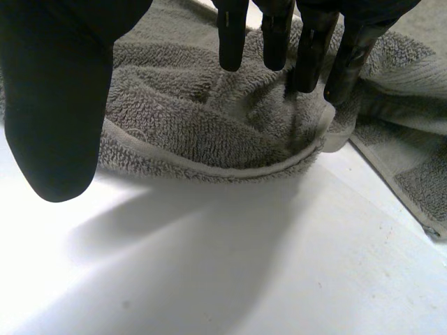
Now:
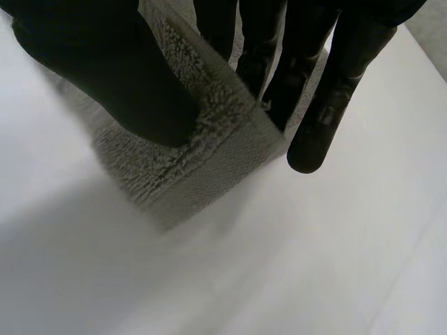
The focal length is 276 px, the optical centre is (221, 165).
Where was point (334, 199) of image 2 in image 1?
out of view
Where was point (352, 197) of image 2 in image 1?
out of view
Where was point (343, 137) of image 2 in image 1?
out of view
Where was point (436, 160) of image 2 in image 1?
out of view
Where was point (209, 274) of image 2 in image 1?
out of view
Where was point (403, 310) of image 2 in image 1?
out of view
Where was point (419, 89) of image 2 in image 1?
out of view
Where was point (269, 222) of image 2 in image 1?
out of view
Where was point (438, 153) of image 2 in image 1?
out of view
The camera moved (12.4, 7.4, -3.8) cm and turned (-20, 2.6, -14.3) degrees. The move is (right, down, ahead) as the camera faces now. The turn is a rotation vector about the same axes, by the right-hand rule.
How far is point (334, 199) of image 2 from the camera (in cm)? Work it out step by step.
Match in image 1: out of view, so can't triangulate
Depth by eye ≈ 27.8 cm
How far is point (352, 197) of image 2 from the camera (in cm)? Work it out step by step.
Match in image 1: out of view, so can't triangulate
Depth by eye ≈ 29.1 cm
